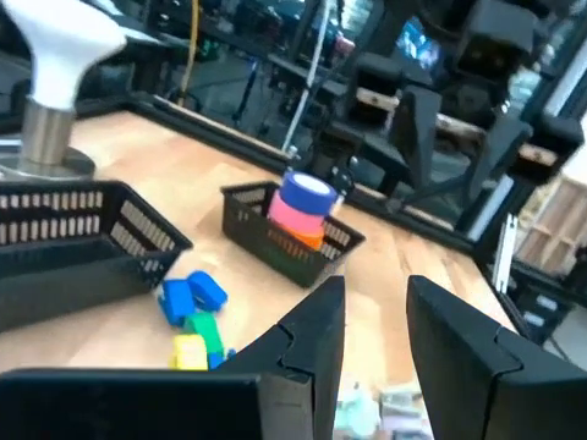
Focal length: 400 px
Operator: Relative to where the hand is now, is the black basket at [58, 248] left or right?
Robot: Left.
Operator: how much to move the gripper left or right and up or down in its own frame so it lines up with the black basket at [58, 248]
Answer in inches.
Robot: Left: 9.7 in, down: 3.0 in.
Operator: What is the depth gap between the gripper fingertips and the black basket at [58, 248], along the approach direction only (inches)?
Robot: 8.1 in.
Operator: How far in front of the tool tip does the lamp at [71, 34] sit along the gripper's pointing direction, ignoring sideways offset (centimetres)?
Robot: 28.9 cm.
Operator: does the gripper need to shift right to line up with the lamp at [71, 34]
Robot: No.
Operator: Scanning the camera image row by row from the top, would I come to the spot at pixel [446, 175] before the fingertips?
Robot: Yes.
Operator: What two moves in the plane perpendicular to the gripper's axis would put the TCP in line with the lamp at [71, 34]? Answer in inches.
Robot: Left: 9.8 in, up: 3.8 in.
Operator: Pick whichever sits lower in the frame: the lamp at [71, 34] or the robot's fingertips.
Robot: The robot's fingertips.
